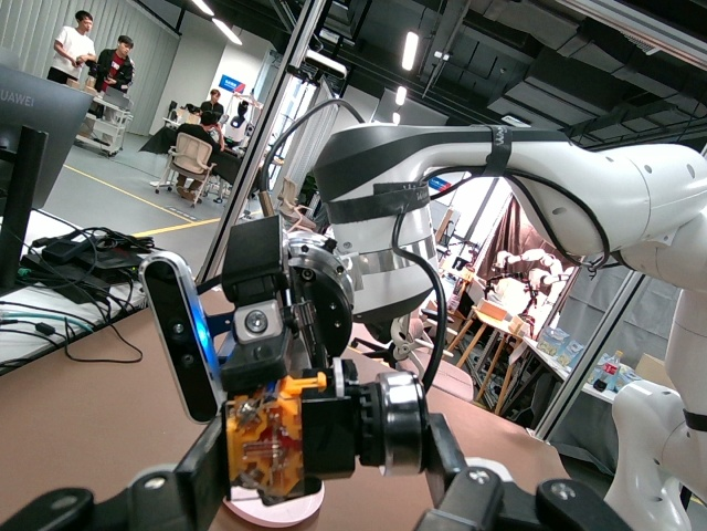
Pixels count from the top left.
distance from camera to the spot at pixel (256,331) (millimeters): 169
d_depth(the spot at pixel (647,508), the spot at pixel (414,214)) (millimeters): 238
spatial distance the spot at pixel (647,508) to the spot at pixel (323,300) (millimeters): 681
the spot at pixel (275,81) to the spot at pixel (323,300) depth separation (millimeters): 888
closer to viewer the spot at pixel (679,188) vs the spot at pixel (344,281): spot at pixel (344,281)
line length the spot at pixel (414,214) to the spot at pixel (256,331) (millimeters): 272
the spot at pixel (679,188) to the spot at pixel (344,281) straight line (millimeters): 386
